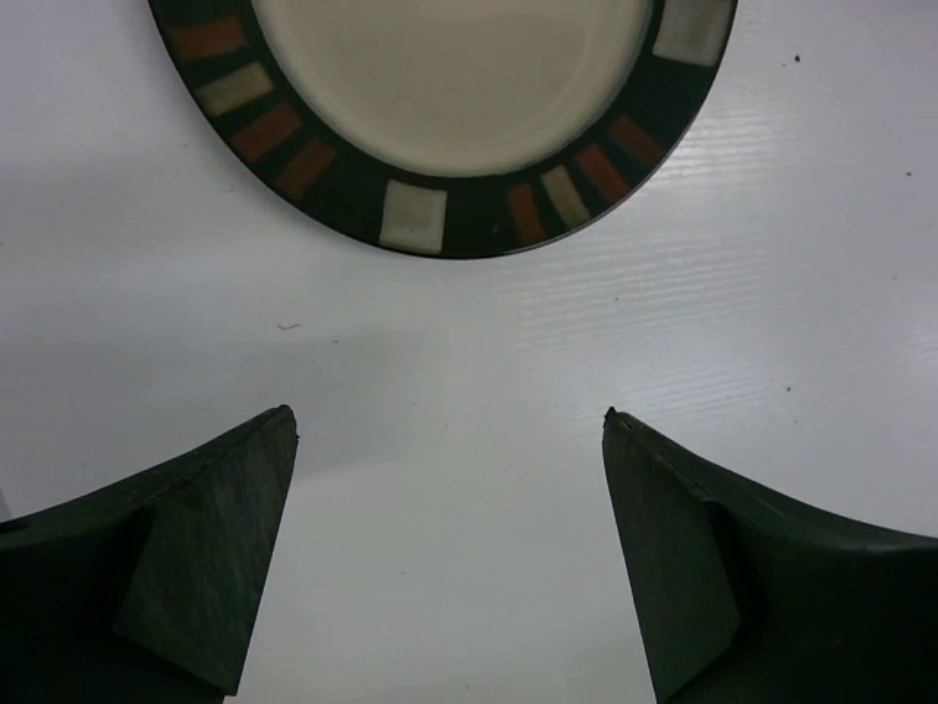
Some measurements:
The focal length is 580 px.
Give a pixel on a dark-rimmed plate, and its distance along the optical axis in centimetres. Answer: <440, 88>, 23.3cm
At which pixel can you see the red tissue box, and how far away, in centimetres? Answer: red tissue box not found
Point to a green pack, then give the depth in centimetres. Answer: green pack not found
